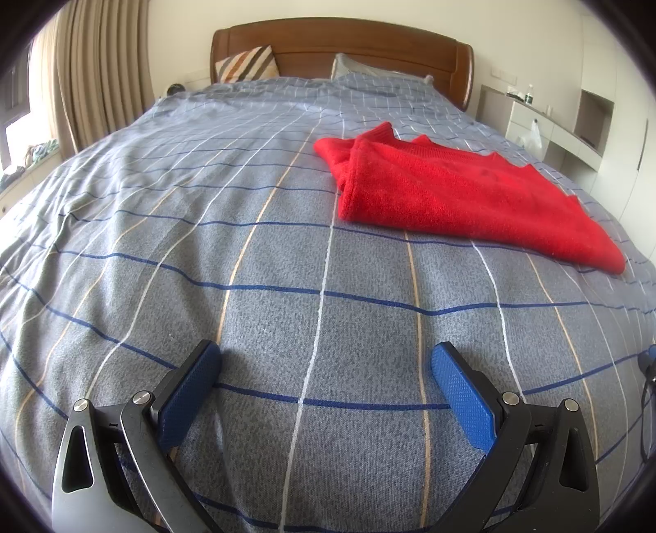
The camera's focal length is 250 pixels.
**Question:** how much farther is the point at (233,74) compared to the point at (506,258)
**Answer:** Roughly 102.5 centimeters.

**Question:** I want to know how far the point at (118,235) is from the camera.
**Answer:** Roughly 14.2 centimeters.

**Question:** What's the camera's distance to the point at (383,190)?
**Answer:** Roughly 15.5 centimeters.

**Question:** Find the distance between the point at (312,265) and the camera.
**Answer:** Roughly 12.8 centimeters.

**Question:** I need to know which is nearer the camera, the point at (155,252) or the point at (377,405).
**Answer:** The point at (377,405).

